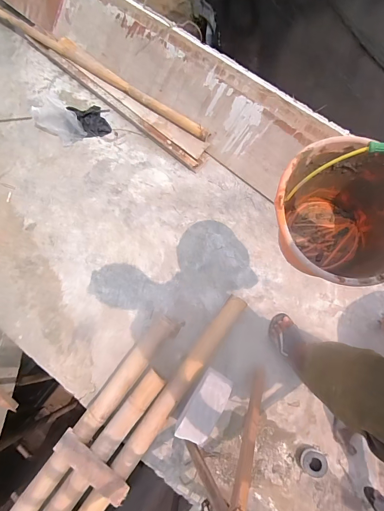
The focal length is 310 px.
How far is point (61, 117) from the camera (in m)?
1.46
